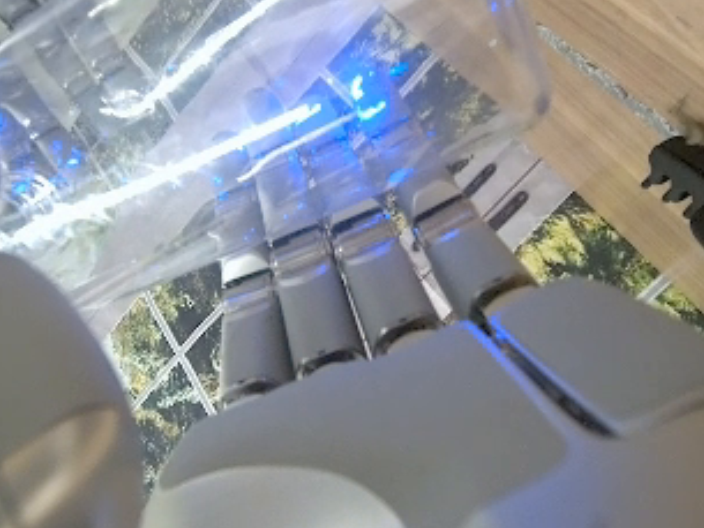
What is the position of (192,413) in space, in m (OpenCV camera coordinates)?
(-0.217, 0.184, 0.690)

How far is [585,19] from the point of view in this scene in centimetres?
27.3

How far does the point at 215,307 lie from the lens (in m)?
0.701

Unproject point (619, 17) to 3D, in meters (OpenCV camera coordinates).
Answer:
(0.124, -0.106, 0.246)

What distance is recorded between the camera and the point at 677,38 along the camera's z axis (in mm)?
224

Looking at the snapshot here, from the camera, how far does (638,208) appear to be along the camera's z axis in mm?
432

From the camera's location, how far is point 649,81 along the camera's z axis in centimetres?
26.7

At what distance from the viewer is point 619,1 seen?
236mm

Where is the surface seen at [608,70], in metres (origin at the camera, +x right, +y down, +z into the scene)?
(0.141, -0.099, 0.293)

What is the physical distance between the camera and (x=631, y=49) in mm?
260

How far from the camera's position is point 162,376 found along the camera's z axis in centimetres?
71.8

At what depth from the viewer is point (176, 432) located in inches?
27.40
